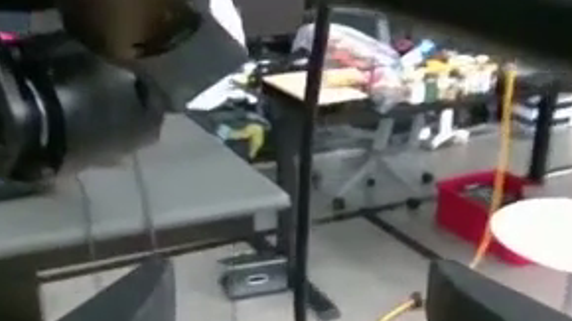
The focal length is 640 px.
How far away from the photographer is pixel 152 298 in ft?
0.29

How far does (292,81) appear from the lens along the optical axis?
7.809 feet

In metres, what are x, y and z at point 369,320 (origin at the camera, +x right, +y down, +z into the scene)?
(0.304, 0.588, 2.358)

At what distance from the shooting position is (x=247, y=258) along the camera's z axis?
2.61m

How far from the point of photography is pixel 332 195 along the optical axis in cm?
339.8

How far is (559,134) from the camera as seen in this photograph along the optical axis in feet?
13.22

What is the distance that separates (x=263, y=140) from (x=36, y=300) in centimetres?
228.4

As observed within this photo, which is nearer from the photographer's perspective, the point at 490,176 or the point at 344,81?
the point at 344,81

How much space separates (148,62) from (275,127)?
8.217 ft

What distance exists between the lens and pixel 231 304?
2.44 m

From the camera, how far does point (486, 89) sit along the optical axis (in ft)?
7.92

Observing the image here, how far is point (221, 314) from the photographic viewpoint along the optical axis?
2365 millimetres

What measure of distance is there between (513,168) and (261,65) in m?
1.59

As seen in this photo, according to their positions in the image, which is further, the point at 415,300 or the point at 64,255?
the point at 415,300

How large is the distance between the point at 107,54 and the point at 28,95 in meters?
0.03

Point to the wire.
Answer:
[302,193]

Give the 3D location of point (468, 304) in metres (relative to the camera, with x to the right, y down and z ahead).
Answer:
(0.025, 0.020, 0.089)

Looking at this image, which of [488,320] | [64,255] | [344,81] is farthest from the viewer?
[344,81]
